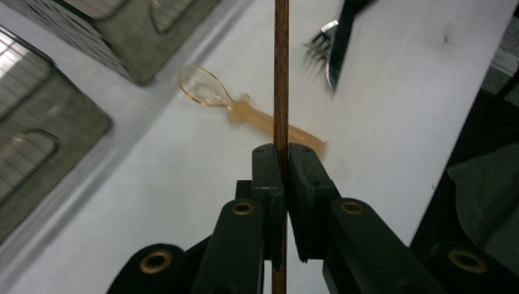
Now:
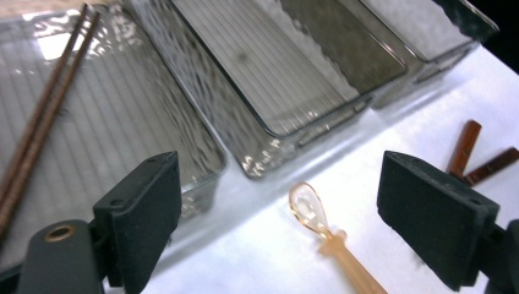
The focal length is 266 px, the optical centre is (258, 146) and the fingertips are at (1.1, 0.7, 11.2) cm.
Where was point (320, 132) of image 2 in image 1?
[181, 9]
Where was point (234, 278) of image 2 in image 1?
[158, 176]
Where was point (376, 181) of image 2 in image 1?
[272, 33]
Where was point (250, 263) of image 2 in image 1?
[169, 159]
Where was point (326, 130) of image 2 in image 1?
[187, 4]
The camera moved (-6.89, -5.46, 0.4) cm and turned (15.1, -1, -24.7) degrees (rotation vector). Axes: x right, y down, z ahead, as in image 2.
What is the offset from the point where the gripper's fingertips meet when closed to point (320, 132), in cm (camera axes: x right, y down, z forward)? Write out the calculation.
Same point in image 1: (181, 9)
Lens distortion: small
Without the rotation = (181, 9) rotated by (-15.1, 1, 24.7) degrees = (237, 71)
Disparity in x = 237 - 320 = -83 px
Pixels from centre = 237 - 258 = -21 px
Depth = (focal length * move right - pixels from centre * move ahead) / disparity = (266 * (-6.89) - (-21) * 0.4) / (-83) = (-1832.74 - (-8.4)) / (-83) = -1824.34 / (-83) = 22.0 cm
Right of the camera = (x - centre x) * depth / focal length = (320 - 258) * 22.0 / 266 = 5.1 cm
Down from the camera = (y - centre y) * depth / focal length = (132 - 146) * 22.0 / 266 = -1.2 cm
From the fingertips = (right, down, depth) - fingertips = (5.1, -1.2, 22.0) - (1.1, 0.7, 11.2) = (4.0, -1.9, 10.8) cm
Between the fingers? no
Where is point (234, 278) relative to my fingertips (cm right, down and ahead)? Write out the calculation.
Same point in image 1: (158, 176)
Lens distortion: small
Without the rotation = (158, 176) rotated by (-15.1, 1, 24.7) degrees = (140, 201)
Disparity in x = 140 - 234 = -94 px
Pixels from centre = 140 - 258 = -118 px
Depth = (focal length * move right - pixels from centre * move ahead) / disparity = (266 * (-6.89) - (-118) * 0.4) / (-94) = (-1832.74 - (-47.2)) / (-94) = -1785.54 / (-94) = 19.0 cm
Right of the camera = (x - centre x) * depth / focal length = (234 - 258) * 19.0 / 266 = -1.7 cm
Down from the camera = (y - centre y) * depth / focal length = (278 - 146) * 19.0 / 266 = 9.4 cm
From the fingertips = (right, down, depth) - fingertips = (-1.7, 9.4, 19.0) - (1.1, 0.7, 11.2) = (-2.8, 8.7, 7.8) cm
Between the fingers? no
